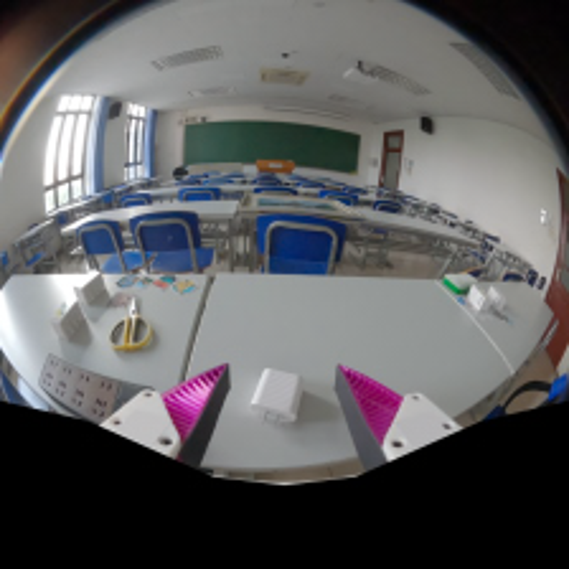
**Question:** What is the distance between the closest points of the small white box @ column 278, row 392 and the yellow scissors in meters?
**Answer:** 0.183

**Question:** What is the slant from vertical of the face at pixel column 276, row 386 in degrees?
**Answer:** 83

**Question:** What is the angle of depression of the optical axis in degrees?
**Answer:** 31

